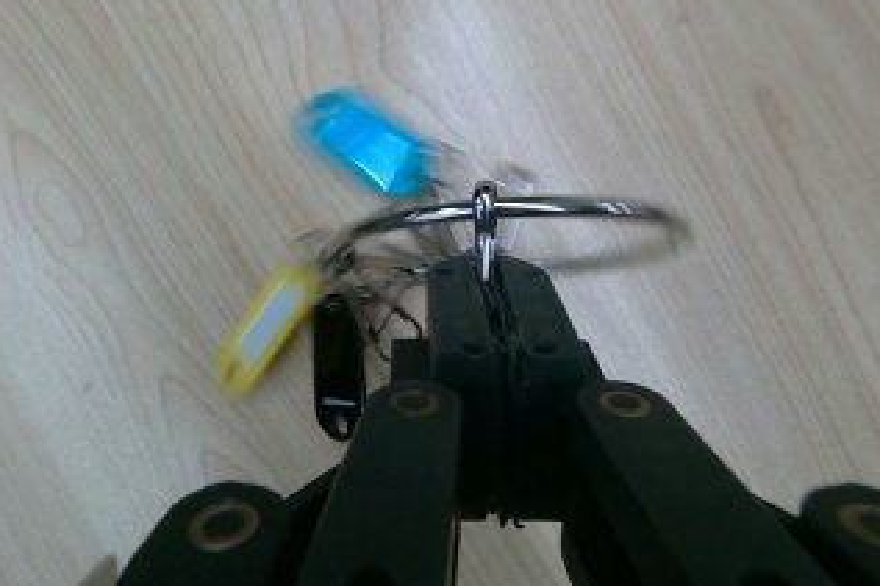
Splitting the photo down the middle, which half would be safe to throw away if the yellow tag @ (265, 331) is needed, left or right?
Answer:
right
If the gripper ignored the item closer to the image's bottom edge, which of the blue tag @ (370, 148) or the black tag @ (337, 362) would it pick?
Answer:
the blue tag
